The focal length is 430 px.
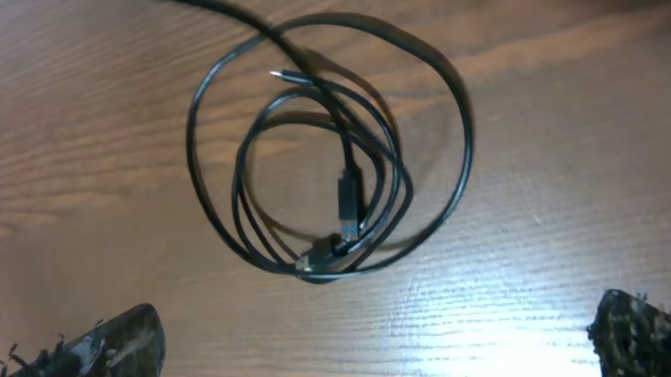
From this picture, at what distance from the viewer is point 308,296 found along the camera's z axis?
0.308 m

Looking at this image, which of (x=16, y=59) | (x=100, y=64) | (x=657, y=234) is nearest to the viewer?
(x=657, y=234)

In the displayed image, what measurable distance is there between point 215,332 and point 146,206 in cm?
11.7

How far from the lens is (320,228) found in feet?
0.974

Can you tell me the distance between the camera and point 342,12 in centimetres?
27.1

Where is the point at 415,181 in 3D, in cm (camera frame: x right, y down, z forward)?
(5.0, -0.5, 26.4)

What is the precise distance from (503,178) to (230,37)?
0.210m

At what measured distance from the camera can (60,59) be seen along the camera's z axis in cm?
38.8

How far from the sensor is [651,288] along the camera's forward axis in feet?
0.705

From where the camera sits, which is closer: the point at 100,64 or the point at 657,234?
the point at 657,234

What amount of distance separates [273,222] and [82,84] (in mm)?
216

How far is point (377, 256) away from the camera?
28.1 centimetres

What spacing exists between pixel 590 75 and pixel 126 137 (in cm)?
34.1

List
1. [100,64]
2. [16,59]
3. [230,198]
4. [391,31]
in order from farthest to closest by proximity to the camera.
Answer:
[16,59], [100,64], [230,198], [391,31]

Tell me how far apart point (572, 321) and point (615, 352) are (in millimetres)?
175

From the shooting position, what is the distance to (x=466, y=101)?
24.5 centimetres

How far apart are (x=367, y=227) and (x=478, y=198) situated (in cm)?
7.3

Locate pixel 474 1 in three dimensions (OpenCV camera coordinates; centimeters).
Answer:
(7.8, -10.5, 23.6)

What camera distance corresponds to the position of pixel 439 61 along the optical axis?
0.249m

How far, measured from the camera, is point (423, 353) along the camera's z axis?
27.6 centimetres

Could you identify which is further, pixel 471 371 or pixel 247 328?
pixel 247 328

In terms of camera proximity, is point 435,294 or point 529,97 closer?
point 529,97

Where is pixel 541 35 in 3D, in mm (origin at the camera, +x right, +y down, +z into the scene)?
(111, -83, 223)
